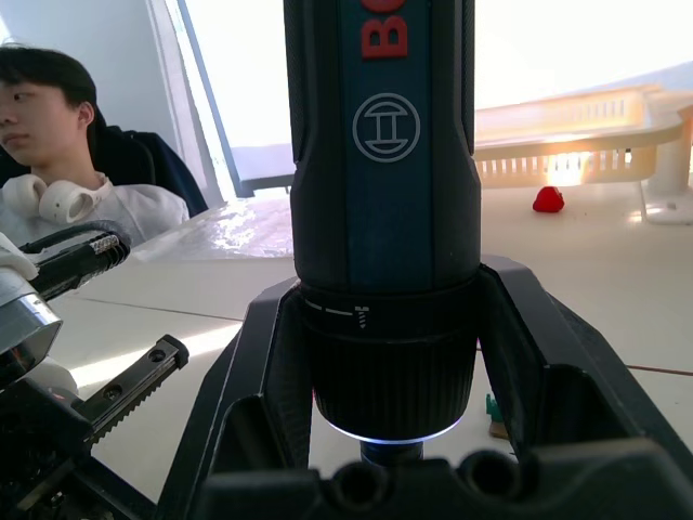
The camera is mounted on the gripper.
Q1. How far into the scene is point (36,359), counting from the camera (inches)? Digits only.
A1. 4.6

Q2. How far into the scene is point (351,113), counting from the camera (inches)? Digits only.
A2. 2.8

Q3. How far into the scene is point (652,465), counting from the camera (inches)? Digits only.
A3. 1.8

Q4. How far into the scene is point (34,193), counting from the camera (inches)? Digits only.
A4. 30.3

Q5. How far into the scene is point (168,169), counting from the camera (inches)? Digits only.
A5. 41.1

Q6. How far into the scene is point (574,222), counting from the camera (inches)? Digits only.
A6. 18.3

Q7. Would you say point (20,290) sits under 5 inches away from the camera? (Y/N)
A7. Y

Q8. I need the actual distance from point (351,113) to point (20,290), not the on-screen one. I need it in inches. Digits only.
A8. 3.3

